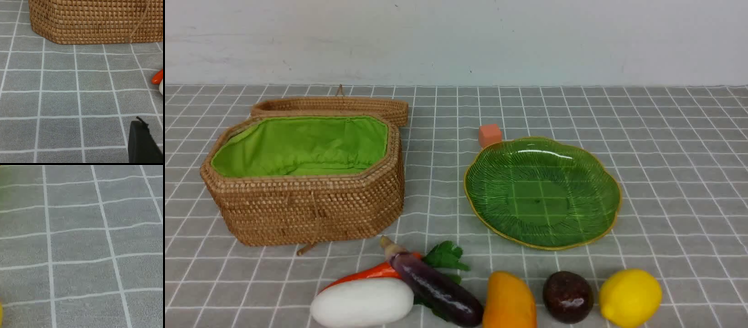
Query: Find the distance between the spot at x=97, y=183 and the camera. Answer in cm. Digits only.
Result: 42.2
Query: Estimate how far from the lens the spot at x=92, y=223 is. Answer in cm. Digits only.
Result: 37.0
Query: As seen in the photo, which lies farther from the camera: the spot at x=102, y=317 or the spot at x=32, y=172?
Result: spot at x=32, y=172
